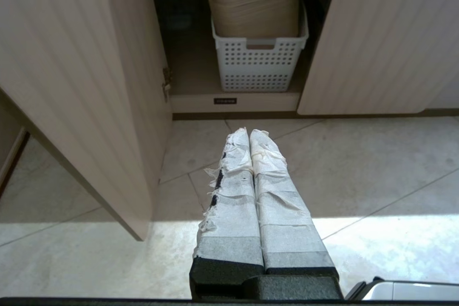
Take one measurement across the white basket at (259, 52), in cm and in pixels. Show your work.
Actual size ≈ 24.1 cm
Edges: (218, 60), (304, 45)
Size in pixels = √((304 - 218)² + (60 - 45)²) = 87 px
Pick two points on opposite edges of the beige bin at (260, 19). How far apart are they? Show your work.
Actual size ≈ 23.0 cm
Edges: (213, 19), (298, 19)
Size in pixels = 298 - 213 = 85 px
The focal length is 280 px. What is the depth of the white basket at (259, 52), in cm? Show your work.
Distance = focal length · actual size / size in pixels = 280 · 24.1 / 87 = 77.6 cm
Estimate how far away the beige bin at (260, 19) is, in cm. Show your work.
Distance = focal length · actual size / size in pixels = 280 · 23.0 / 85 = 75.8 cm
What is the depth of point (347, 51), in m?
0.68
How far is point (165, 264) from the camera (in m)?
0.69
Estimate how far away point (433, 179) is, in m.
0.81
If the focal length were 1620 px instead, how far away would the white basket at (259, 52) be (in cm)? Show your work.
Distance = focal length · actual size / size in pixels = 1620 · 24.1 / 87 = 448.8 cm
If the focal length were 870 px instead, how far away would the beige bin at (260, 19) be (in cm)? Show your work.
Distance = focal length · actual size / size in pixels = 870 · 23.0 / 85 = 235.4 cm
